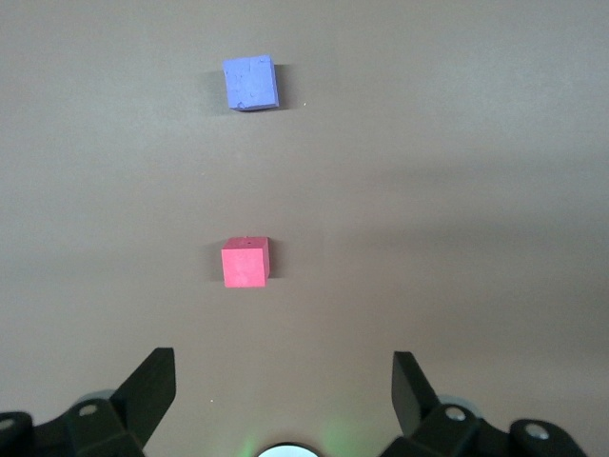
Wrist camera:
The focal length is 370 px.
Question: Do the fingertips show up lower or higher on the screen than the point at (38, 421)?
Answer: The fingertips are higher in the camera image.

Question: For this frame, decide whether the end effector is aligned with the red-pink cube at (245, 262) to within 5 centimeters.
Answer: No

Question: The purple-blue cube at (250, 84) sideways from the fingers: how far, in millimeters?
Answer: Maybe 63 millimeters left.

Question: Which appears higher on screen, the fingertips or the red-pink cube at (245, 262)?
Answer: In the shot, the red-pink cube at (245, 262) appears higher than the fingertips.

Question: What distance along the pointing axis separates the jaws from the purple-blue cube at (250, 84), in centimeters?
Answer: Around 32.6 centimeters to go.

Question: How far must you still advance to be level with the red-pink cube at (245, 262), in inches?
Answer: 14.5 inches.

